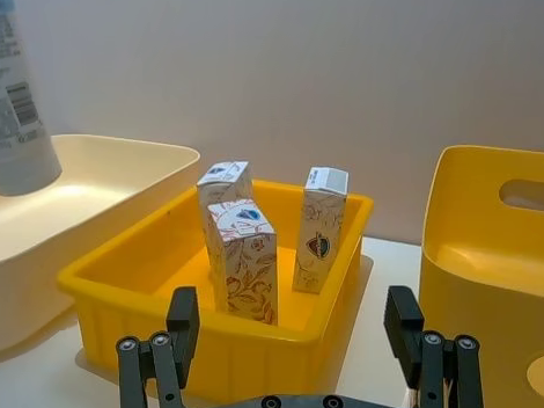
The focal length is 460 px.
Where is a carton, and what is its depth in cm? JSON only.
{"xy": [325, 191], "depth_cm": 37.1}
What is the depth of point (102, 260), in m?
0.330
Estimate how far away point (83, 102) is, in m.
0.618
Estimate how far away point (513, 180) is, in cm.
45.5
